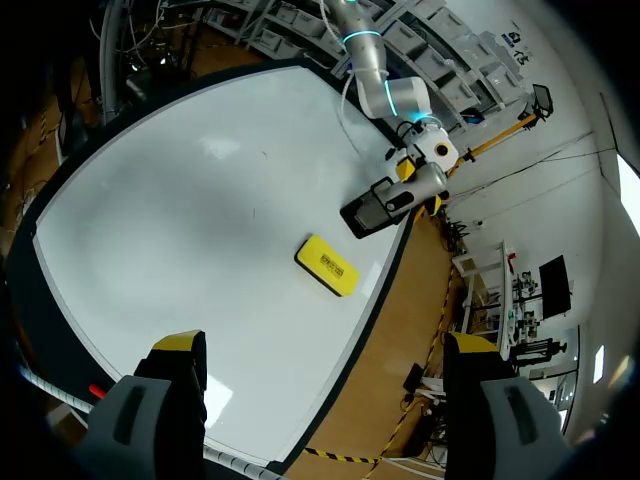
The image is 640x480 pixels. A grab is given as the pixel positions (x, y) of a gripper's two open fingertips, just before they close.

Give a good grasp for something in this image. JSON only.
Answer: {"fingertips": [[314, 291], [339, 252]]}

